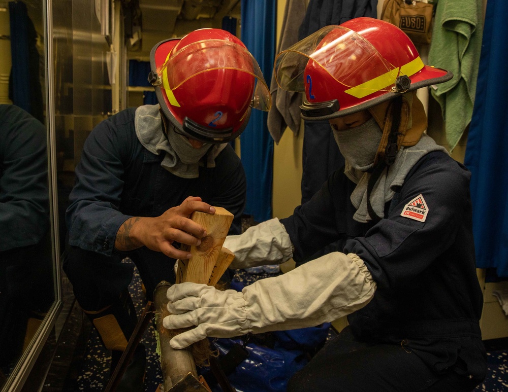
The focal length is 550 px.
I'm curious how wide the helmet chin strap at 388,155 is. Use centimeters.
2.0
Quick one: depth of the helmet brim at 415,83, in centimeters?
111.0
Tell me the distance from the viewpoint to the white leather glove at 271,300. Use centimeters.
96.8
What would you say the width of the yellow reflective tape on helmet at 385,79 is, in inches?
1.0
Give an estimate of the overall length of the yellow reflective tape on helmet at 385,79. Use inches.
6.3
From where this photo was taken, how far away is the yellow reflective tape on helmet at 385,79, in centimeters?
110.5
